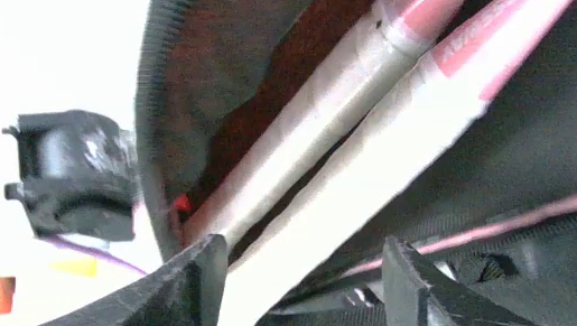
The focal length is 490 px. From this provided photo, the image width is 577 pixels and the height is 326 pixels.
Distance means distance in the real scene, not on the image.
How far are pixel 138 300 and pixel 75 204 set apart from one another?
0.264m

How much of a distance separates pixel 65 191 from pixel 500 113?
10.44 inches

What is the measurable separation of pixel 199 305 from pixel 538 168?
0.134 m

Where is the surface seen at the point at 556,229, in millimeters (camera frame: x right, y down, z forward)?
(98, 24, 169)

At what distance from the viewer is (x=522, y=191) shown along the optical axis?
18.2cm

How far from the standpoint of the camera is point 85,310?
0.090 m

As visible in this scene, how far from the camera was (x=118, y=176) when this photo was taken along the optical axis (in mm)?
345

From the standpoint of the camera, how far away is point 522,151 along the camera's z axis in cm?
18.0

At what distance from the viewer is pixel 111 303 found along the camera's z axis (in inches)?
3.69

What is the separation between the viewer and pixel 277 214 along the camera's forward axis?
0.179 meters

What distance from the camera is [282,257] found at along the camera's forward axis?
180 millimetres

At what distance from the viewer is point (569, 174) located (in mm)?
169

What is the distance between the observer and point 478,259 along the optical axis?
189 mm

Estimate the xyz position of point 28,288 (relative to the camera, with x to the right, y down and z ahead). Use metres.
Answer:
(-0.368, 0.179, 0.706)

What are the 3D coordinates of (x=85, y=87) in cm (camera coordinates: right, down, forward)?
(-25.3, -9.3, 63.3)

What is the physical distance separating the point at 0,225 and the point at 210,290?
25.3 centimetres

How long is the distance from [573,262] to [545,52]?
0.076m
